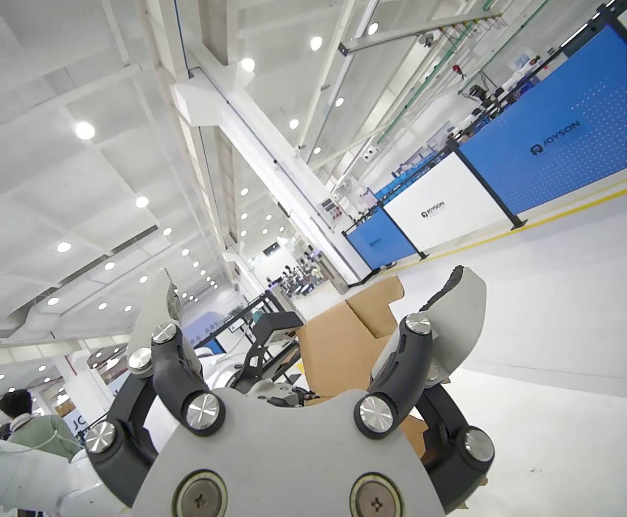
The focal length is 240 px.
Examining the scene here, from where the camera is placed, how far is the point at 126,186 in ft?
12.31

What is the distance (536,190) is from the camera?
2.21m

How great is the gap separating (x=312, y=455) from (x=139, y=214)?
5.26 metres

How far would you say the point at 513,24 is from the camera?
3.31 m

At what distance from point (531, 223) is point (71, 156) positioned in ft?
18.04

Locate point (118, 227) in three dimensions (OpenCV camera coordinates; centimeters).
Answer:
(-329.3, -46.5, 420.6)

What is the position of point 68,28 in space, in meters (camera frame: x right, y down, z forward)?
(-2.358, -2.302, 2.082)

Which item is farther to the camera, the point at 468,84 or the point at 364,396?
the point at 468,84

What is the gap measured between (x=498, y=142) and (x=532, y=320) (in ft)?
6.05

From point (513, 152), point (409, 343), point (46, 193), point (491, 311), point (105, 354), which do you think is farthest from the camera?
point (105, 354)

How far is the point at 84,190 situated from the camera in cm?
332.5

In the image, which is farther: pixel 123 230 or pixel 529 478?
pixel 123 230

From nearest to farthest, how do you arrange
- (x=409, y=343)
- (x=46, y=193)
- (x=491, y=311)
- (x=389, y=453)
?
(x=389, y=453), (x=409, y=343), (x=491, y=311), (x=46, y=193)

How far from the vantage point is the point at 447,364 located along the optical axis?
0.259ft

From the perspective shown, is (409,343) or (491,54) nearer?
(409,343)

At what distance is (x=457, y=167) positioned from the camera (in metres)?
2.68

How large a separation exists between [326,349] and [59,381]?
7108 mm

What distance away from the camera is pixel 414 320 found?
0.268 ft

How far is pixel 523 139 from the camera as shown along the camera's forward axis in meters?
2.04

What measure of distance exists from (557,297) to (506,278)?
54.2cm

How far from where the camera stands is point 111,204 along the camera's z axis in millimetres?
3797

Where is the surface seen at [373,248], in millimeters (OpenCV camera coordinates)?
(1277, -75, 4233)

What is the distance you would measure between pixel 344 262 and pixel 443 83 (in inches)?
166.85
